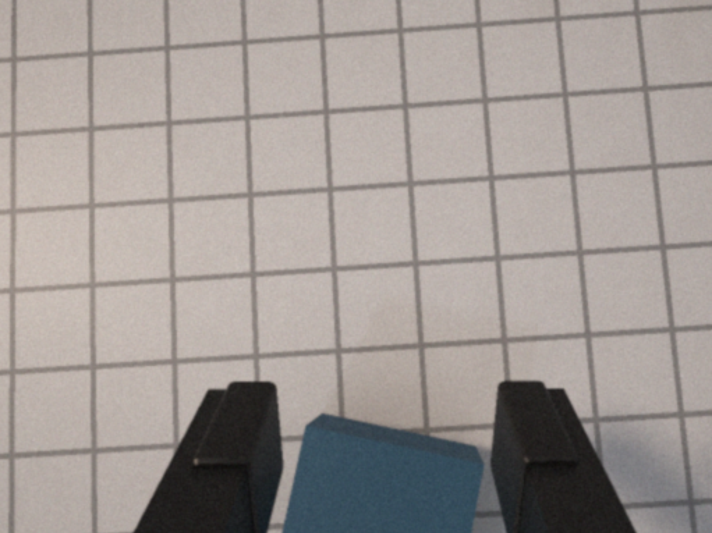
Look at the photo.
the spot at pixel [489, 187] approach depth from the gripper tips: 11.3 centimetres.
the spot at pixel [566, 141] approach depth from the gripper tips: 12.0 centimetres.
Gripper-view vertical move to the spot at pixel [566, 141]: Up.
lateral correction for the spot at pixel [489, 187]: 3.7 centimetres right.
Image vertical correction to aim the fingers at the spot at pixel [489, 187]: Up.
